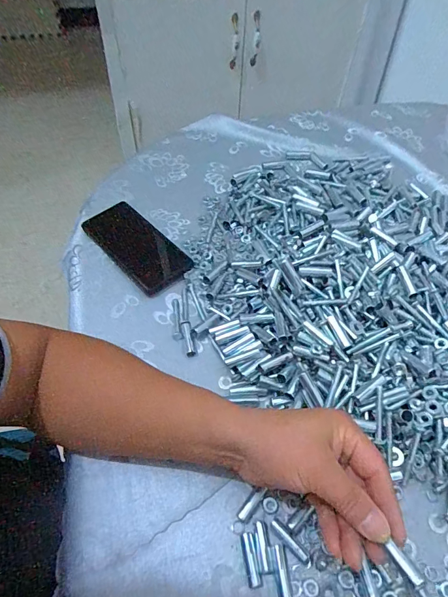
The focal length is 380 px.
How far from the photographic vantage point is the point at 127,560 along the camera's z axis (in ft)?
1.04

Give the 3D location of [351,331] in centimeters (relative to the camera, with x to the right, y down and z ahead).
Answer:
(14.0, 3.7, 42.4)

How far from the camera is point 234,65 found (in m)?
1.17

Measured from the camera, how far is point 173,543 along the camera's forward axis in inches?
12.88

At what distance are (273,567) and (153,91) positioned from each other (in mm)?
1231

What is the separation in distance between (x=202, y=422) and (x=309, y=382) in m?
0.13

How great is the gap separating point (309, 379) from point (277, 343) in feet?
0.17

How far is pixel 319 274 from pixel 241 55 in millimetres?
975

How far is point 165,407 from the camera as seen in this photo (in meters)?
0.32

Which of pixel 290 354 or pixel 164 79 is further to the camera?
pixel 164 79

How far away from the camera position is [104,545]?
1.068 ft

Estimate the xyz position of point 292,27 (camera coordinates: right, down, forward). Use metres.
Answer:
(0.202, -0.804, 1.160)

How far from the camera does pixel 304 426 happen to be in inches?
11.58

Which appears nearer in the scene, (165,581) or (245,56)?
(165,581)

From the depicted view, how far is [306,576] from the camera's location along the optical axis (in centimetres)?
31.6

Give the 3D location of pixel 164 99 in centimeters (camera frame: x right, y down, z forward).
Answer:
(-18.6, -61.6, 119.7)

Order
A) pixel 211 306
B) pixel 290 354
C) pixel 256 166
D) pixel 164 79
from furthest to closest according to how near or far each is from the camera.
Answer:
pixel 164 79 → pixel 256 166 → pixel 211 306 → pixel 290 354

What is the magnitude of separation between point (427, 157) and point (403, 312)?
381 mm

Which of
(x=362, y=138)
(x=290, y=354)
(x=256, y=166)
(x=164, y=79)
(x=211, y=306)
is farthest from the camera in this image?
(x=164, y=79)

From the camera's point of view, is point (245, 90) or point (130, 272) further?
point (245, 90)

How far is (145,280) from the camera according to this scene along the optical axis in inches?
19.50

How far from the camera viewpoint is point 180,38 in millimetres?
1055

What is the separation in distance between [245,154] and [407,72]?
81.5cm
